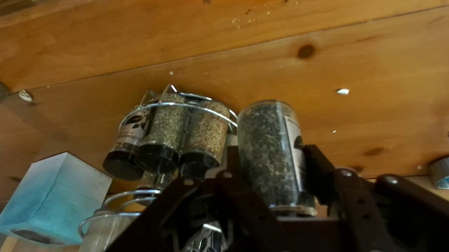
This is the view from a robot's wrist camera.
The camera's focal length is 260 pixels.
> From end to end, how long is the small spice bottle at (158, 149)? I need it in inches. Roughly is fine.
3
> Does the small spice bottle at (158, 149) measure less than 2 inches from side to side? Yes or no?
Yes
> What is the distance between the camera and the small spice bottle at (158, 149)? I need it in inches. Roughly is fine.
10
